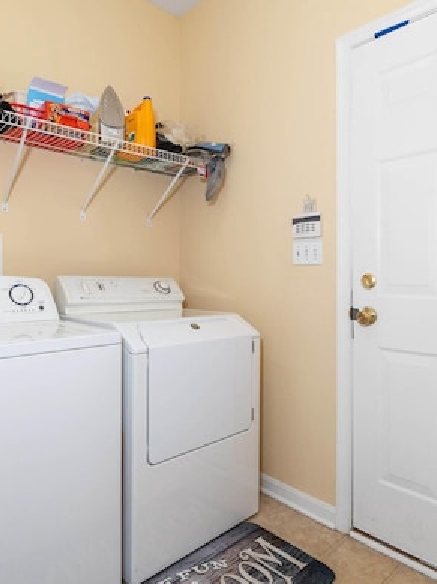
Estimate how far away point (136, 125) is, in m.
1.942
